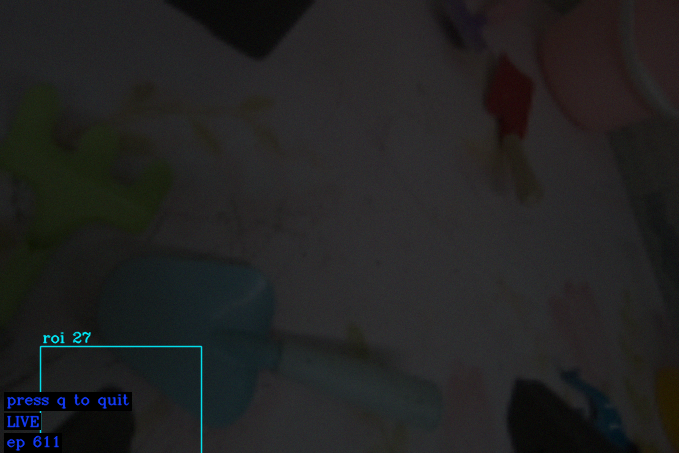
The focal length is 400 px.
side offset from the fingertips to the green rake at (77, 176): Left 11.6 centimetres
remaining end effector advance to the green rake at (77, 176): 10.9 centimetres
